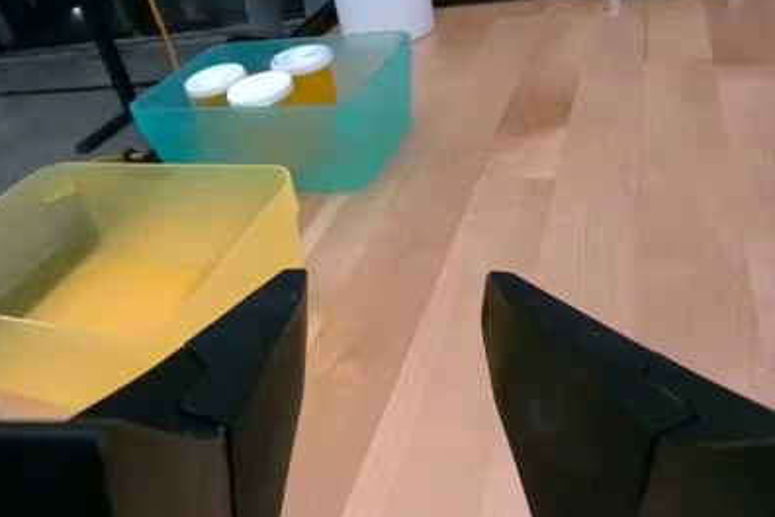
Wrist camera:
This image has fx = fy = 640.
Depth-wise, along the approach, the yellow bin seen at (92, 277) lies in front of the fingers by 259 mm.
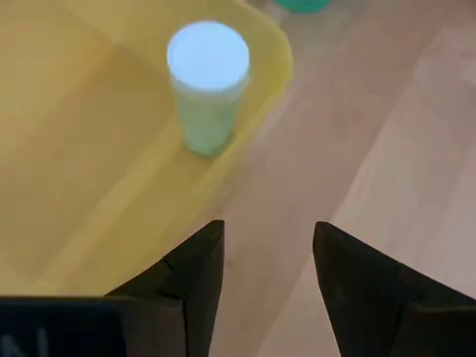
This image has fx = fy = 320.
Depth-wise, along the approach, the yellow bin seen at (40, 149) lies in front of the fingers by 46 mm.
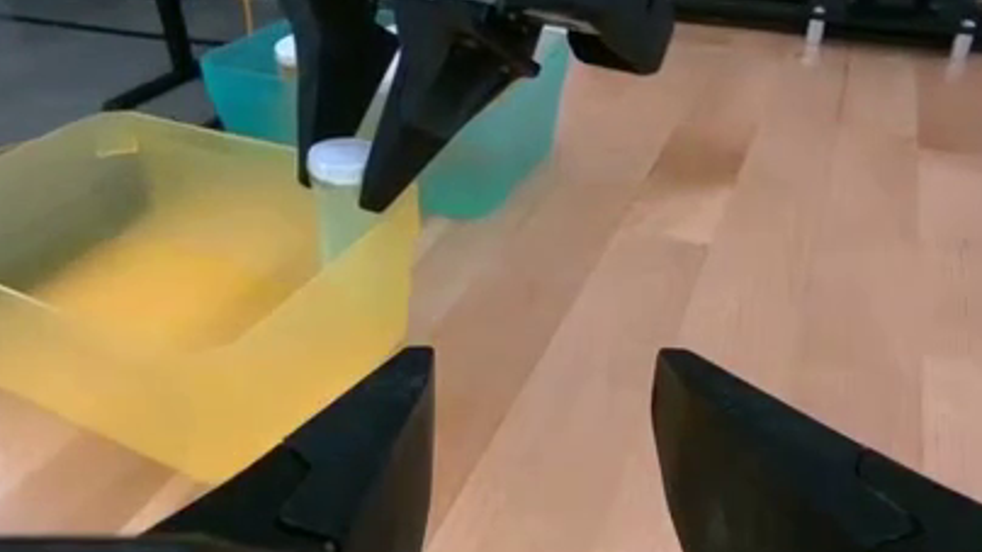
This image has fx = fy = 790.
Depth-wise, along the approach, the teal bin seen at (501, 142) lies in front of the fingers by 301 mm.
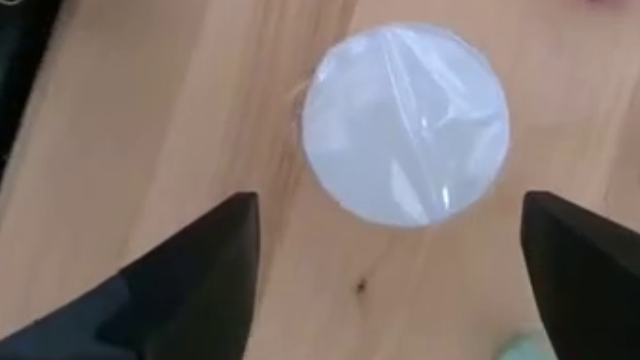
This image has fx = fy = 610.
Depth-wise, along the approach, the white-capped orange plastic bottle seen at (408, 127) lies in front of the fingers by 27 mm.
